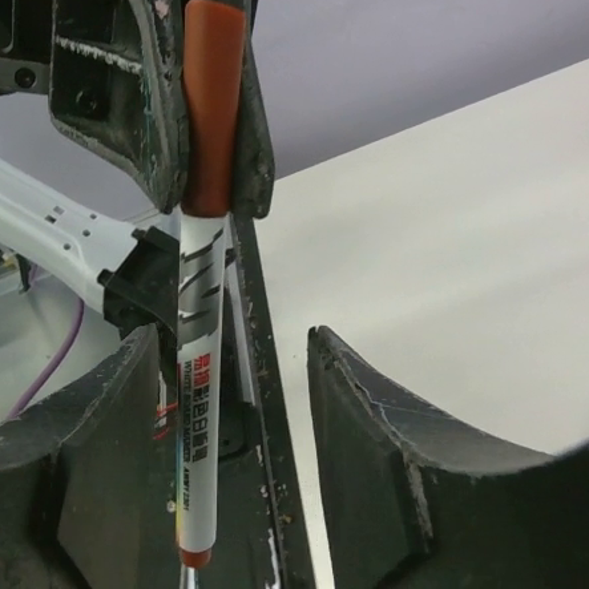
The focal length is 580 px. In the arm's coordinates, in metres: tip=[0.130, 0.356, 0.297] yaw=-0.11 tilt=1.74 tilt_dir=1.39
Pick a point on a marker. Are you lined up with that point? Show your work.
Marker: pixel (212, 20)
Spot straight below the gripper: (233, 336)
Offset right in the picture: about 0.024 m, after correcting for the viewing angle (in raw pixels, the point is left of the landing spot)
Offset up in the picture: about 0.015 m
Picture right, in the arm's axes = (cos(yaw), sin(yaw)) = (cos(-0.11), sin(-0.11)) = (0.994, -0.110)
Picture up, in the arm's axes = (-sin(yaw), cos(yaw)) = (0.110, 0.994)
Move = offset right * picture right + offset up * picture up = 0.024 * (0.994, -0.110) + 0.015 * (0.110, 0.994) = (0.026, 0.012) m
New position = tip + move = (0.130, 0.356) + (0.026, 0.012) = (0.156, 0.368) m
Length of the move = sqrt(0.026^2 + 0.012^2) = 0.029 m
Lined up (within 0.02 m)? 0.029 >= 0.02, so no
